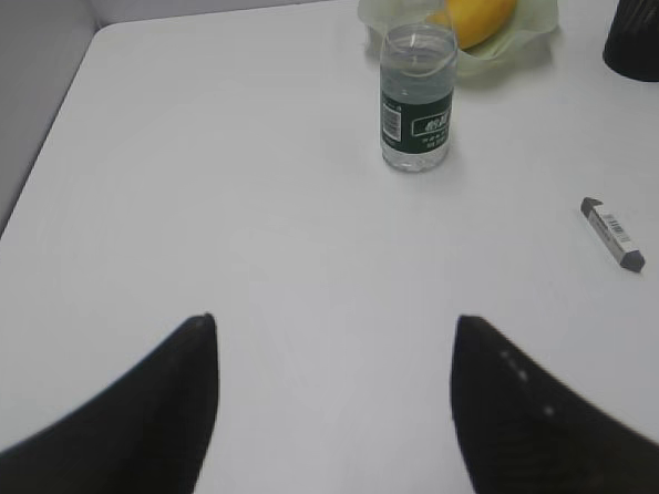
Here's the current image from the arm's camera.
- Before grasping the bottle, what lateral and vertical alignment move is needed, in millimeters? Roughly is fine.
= 68 right and 40 up
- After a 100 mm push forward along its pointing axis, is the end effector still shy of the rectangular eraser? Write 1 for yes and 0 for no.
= 1
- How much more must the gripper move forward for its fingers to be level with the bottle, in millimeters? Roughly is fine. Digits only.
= 313
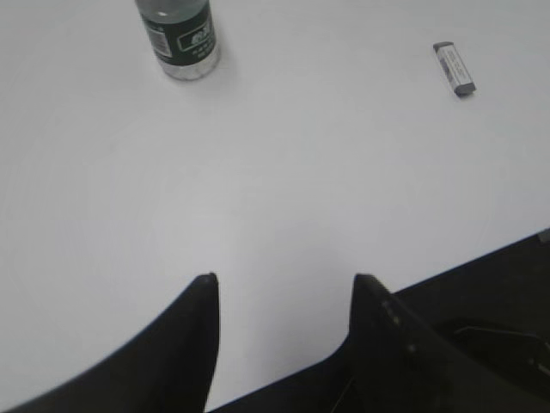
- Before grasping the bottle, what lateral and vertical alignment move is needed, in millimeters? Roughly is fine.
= 82 left and 77 up
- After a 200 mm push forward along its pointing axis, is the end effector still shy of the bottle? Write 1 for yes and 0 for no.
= 1
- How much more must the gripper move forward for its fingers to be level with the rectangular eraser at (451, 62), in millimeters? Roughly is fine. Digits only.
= 318
